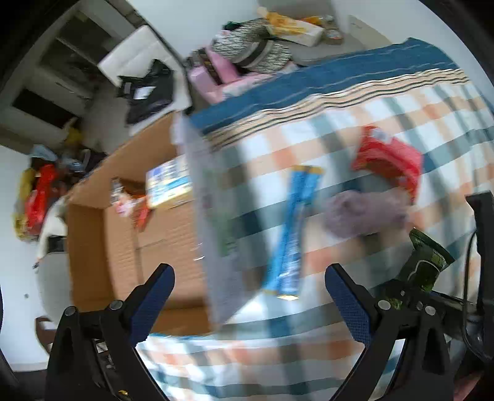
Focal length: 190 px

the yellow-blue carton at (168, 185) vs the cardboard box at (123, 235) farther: The cardboard box.
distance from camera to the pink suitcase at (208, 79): 30.2 inches.
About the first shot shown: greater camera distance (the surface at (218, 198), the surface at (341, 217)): The surface at (218, 198).
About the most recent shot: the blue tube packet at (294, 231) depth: 9.2 inches.
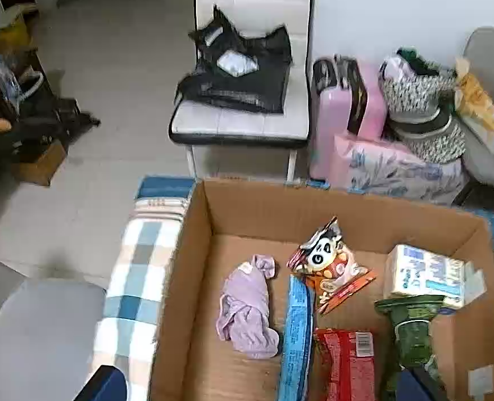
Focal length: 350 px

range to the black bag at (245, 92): 41.4 inches.
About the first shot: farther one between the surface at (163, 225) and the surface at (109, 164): The surface at (163, 225).
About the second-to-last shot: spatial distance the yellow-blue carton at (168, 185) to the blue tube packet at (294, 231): 7.2 inches.
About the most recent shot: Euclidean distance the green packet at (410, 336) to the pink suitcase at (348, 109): 33.9 inches.
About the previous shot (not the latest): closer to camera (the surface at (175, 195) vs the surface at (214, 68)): The surface at (175, 195).
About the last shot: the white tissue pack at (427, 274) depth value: 14.0 inches.
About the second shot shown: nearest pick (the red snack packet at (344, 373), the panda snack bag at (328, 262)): The red snack packet.
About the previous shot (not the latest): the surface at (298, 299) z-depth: 8.6 inches.
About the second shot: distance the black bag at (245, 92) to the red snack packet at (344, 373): 35.6 inches.
